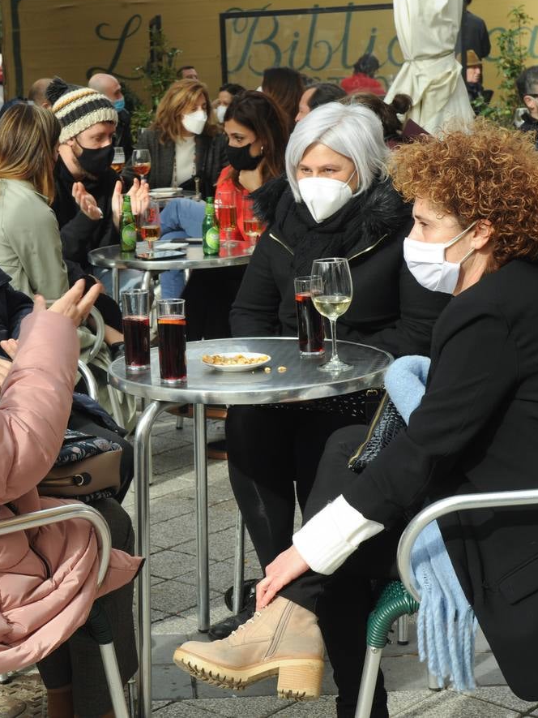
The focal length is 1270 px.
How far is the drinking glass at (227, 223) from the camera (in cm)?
615.2
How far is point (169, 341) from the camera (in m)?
3.28
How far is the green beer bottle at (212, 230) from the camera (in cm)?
562.9
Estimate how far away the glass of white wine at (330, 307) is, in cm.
341.6
